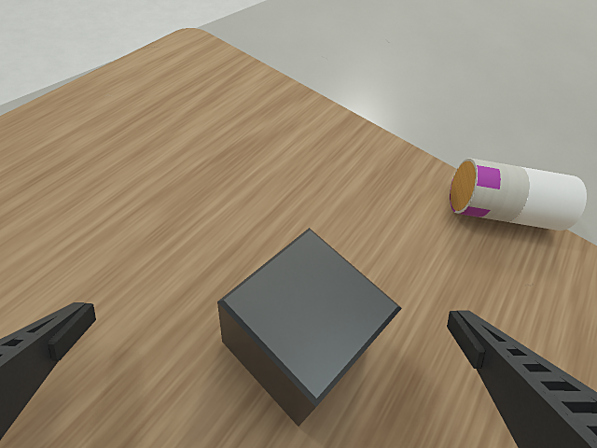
So how far away from us is the battery located at x=517, y=194 in this picture?
Answer: I'd say 16.6cm.
Tell me if the cube located at x=303, y=322 is beyond 26cm from the camera. Reply YES or NO.
Answer: NO.
The spot at pixel x=507, y=115 or the spot at pixel x=408, y=177, which one's closer?
Answer: I'd say the spot at pixel x=408, y=177.
Report the depth value at the spot at pixel x=237, y=234.
Answer: That's 16.3cm.
